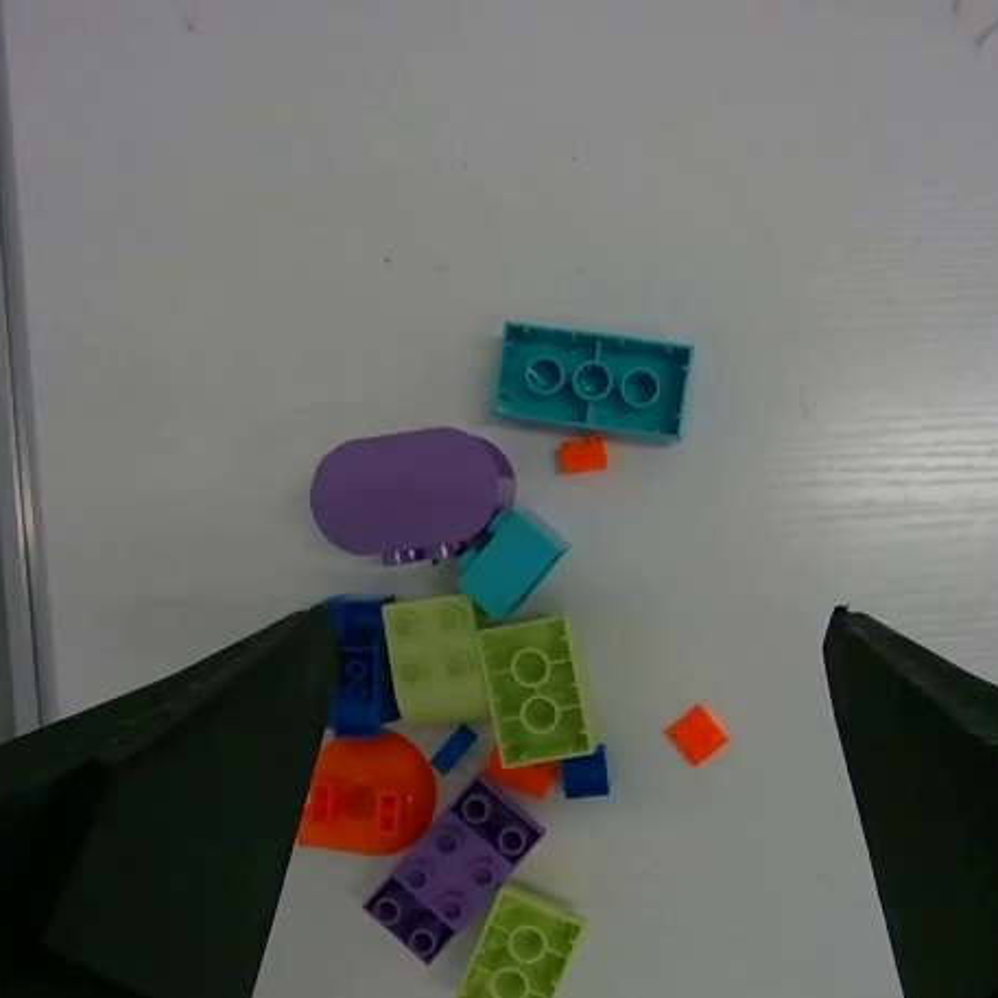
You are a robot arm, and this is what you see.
Operator: Would a leftward swipe starting at the lime green brick at (527,944), as seen by the camera, head toward the orange brick at (697,732)?
Robot: no
Operator: To shift a digital zoom from framing the lime green brick at (527,944) to framing the orange brick at (697,732), which horizontal direction must the view pan in the image, left or right?
Robot: right
